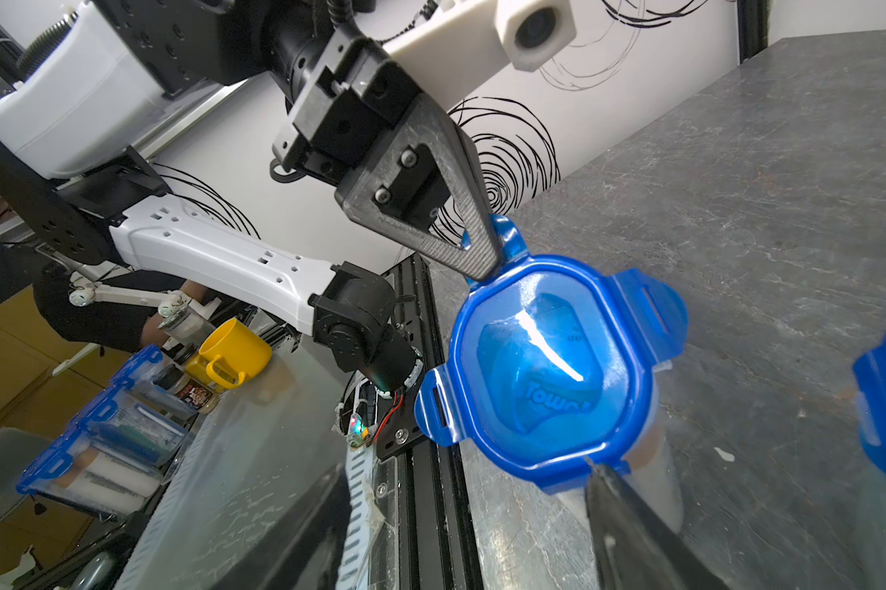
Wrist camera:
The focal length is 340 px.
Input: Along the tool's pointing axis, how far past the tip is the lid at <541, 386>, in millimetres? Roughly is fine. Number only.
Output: 36
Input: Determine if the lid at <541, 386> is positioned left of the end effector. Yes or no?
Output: No
